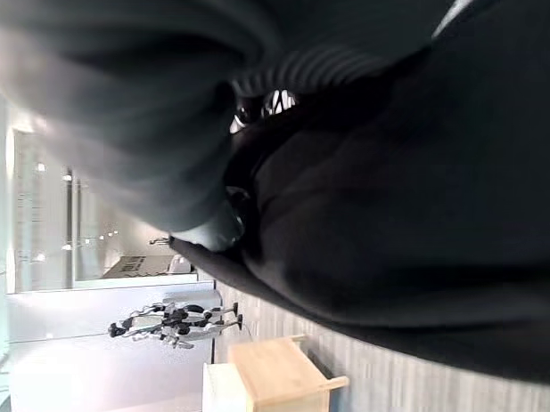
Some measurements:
the surface at 354,41 to the surface at 244,100 dist: 49 millimeters
camera proximity the surface at 244,100 vs the surface at 535,242: the surface at 535,242
the surface at 106,183 distance from lens: 68 millimeters
farther one between the surface at 180,221 and the surface at 162,127: the surface at 180,221
